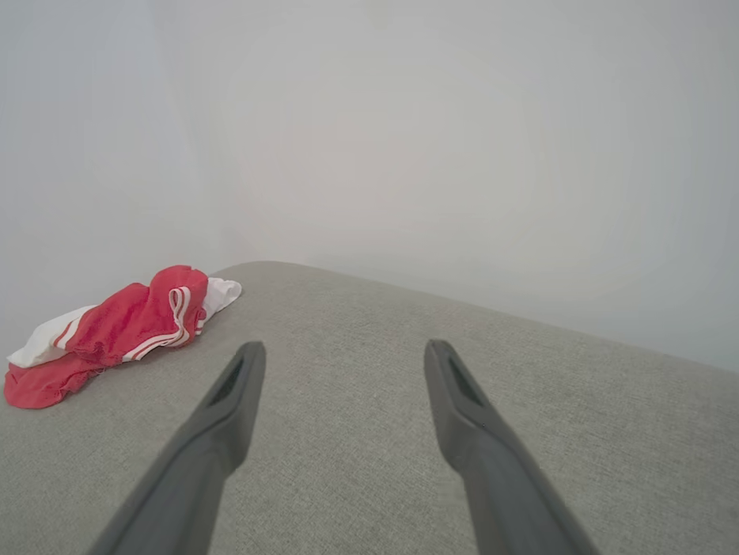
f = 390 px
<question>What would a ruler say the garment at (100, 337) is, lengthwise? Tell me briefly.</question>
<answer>10.6 in end to end.</answer>
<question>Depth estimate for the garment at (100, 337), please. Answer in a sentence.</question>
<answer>The camera is 15.4 in from the garment at (100, 337).</answer>
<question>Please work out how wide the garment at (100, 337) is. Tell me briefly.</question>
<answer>2.7 in</answer>
